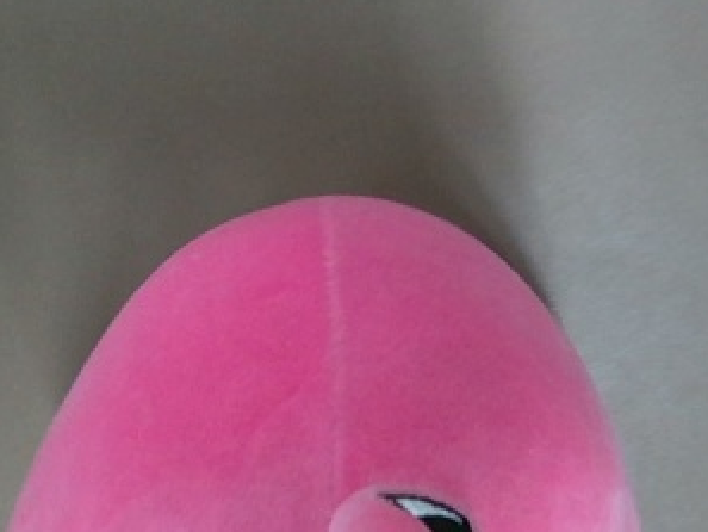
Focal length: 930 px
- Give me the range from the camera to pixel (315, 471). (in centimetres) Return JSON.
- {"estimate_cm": 16}
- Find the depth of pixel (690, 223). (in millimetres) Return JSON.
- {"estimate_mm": 261}
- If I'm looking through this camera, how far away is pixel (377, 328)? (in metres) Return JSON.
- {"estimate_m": 0.18}
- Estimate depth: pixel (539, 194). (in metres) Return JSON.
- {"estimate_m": 0.27}
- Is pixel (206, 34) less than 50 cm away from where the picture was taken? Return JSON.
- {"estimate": true}
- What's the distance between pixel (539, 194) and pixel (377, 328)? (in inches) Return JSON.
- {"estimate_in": 4}
